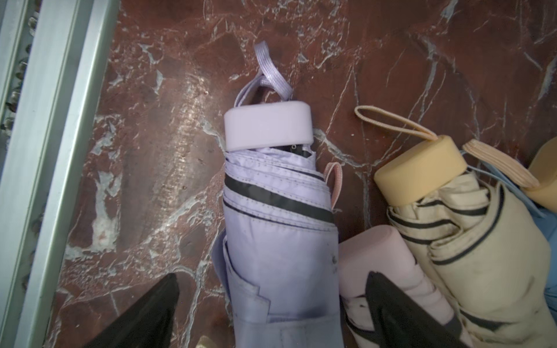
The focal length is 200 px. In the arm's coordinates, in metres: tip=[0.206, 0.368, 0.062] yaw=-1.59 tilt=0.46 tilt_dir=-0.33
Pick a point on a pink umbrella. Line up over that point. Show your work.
Pink umbrella: pixel (383, 249)
Going straight down, the gripper lands at: (274, 280)
Offset right in the image ≈ 0.067 m
Offset up in the image ≈ 0.007 m
Image right, in the arm's axes = (cos(yaw), sin(yaw)) = (cos(-1.59), sin(-1.59)) = (-0.019, -1.000)
Image up, in the arm's axes = (-sin(yaw), cos(yaw)) = (1.000, -0.019)
Move = offset right * image right + offset up * image up = 0.067 * (-0.019, -1.000) + 0.007 * (1.000, -0.019) = (0.006, -0.067) m
New position = tip + move = (0.206, 0.368) + (0.006, -0.067) = (0.212, 0.301) m
Length of the move = sqrt(0.006^2 + (-0.067)^2) = 0.067 m
Lined up before the move (within 0.02 m)? 0.067 >= 0.02, so no
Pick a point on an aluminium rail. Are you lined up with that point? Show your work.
Aluminium rail: pixel (54, 150)
Going straight down, the gripper lands at: (274, 280)
Offset right in the image ≈ -0.144 m
Offset up in the image ≈ 0.063 m
Image right, in the arm's axes = (cos(yaw), sin(yaw)) = (cos(-1.59), sin(-1.59)) = (-0.019, -1.000)
Image up, in the arm's axes = (-sin(yaw), cos(yaw)) = (1.000, -0.019)
Move = offset right * image right + offset up * image up = -0.144 * (-0.019, -1.000) + 0.063 * (1.000, -0.019) = (0.066, 0.143) m
New position = tip + move = (0.206, 0.368) + (0.066, 0.143) = (0.272, 0.511) m
Length of the move = sqrt(0.066^2 + 0.143^2) = 0.157 m
Lined up (within 0.02 m)? 0.157 >= 0.02, so no
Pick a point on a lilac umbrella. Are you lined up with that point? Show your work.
Lilac umbrella: pixel (280, 228)
Going straight down, the gripper lands at: (274, 280)
Offset right in the image ≈ 0.003 m
Offset up in the image ≈ 0.024 m
Image right, in the arm's axes = (cos(yaw), sin(yaw)) = (cos(-1.59), sin(-1.59)) = (-0.019, -1.000)
Image up, in the arm's axes = (-sin(yaw), cos(yaw)) = (1.000, -0.019)
Move = offset right * image right + offset up * image up = 0.003 * (-0.019, -1.000) + 0.024 * (1.000, -0.019) = (0.024, -0.003) m
New position = tip + move = (0.206, 0.368) + (0.024, -0.003) = (0.230, 0.365) m
Length of the move = sqrt(0.024^2 + (-0.003)^2) = 0.024 m
Lined up (within 0.02 m)? 0.024 >= 0.02, so no
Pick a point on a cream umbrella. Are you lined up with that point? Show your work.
Cream umbrella: pixel (470, 241)
Going straight down, the gripper lands at: (274, 280)
Offset right in the image ≈ 0.116 m
Offset up in the image ≈ 0.012 m
Image right, in the arm's axes = (cos(yaw), sin(yaw)) = (cos(-1.59), sin(-1.59)) = (-0.019, -1.000)
Image up, in the arm's axes = (-sin(yaw), cos(yaw)) = (1.000, -0.019)
Move = offset right * image right + offset up * image up = 0.116 * (-0.019, -1.000) + 0.012 * (1.000, -0.019) = (0.010, -0.116) m
New position = tip + move = (0.206, 0.368) + (0.010, -0.116) = (0.216, 0.252) m
Length of the move = sqrt(0.010^2 + (-0.116)^2) = 0.116 m
Lined up (within 0.02 m)? 0.116 >= 0.02, so no
